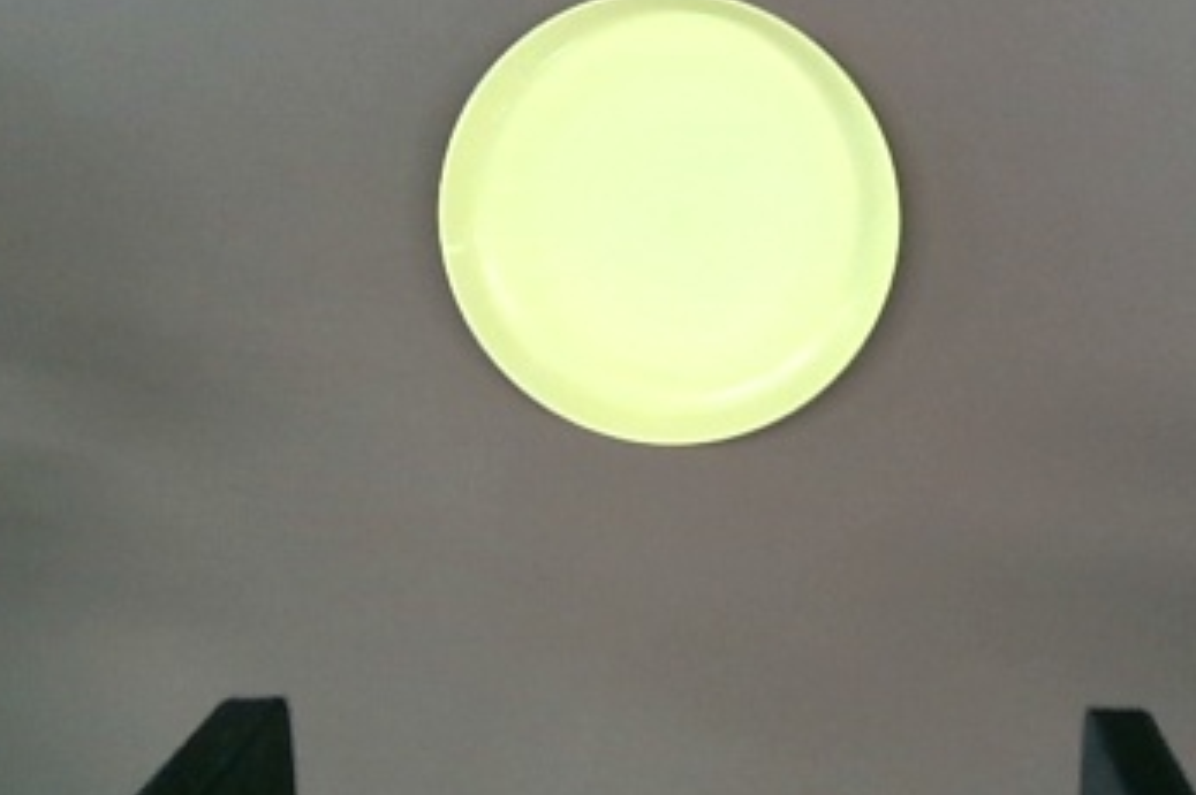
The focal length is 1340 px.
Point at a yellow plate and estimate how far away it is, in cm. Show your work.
Pixel: (668, 212)
Opposite edges: (437, 216), (900, 216)
Apparent size = 900 − 437 = 463 px
Physical size ≈ 18.8 cm
Distance = focal length × physical size / apparent size = 1340 × 18.8 / 463 = 54.4 cm
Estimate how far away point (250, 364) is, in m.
0.57
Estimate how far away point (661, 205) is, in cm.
54.9
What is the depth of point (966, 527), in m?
0.58
